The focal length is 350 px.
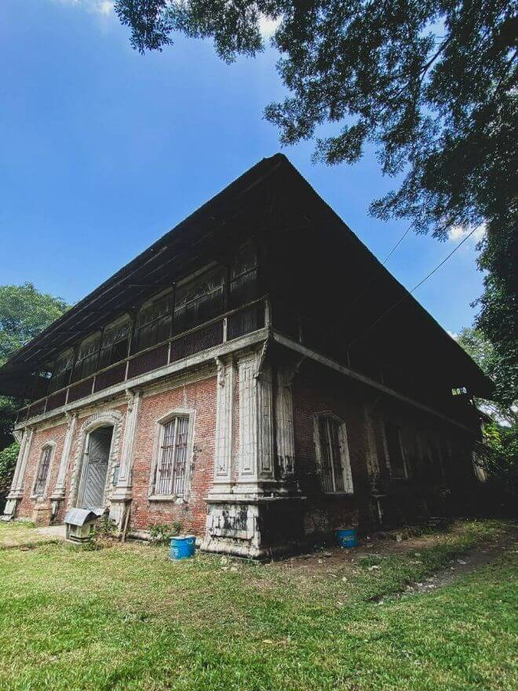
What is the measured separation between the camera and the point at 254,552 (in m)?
5.97

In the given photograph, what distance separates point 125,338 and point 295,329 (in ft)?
23.0

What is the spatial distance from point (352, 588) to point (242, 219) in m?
7.44

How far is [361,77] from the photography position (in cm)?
614

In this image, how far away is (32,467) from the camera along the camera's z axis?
1548 centimetres

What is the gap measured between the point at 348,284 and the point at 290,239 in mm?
2994

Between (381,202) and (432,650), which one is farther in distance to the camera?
(381,202)

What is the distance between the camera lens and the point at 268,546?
20.3ft

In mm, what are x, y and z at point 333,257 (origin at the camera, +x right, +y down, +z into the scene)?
(2131, -2537, 10188)

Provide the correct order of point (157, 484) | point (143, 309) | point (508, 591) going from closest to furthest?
1. point (508, 591)
2. point (157, 484)
3. point (143, 309)

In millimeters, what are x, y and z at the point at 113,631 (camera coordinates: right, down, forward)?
(-1315, 2584, 3203)

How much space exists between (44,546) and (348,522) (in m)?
7.02

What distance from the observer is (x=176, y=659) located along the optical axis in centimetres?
270

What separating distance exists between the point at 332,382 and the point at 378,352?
407 centimetres

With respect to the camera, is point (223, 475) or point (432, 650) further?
point (223, 475)

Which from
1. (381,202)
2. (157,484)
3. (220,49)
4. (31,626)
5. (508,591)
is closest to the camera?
(31,626)

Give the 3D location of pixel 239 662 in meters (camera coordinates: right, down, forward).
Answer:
(-0.14, 2.36, 2.64)

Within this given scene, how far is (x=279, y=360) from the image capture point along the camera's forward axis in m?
7.80

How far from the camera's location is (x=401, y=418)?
519 inches

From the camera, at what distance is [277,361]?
7.76 metres

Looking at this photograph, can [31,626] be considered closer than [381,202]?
Yes

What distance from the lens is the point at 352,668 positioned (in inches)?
101

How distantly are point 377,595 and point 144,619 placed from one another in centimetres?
271
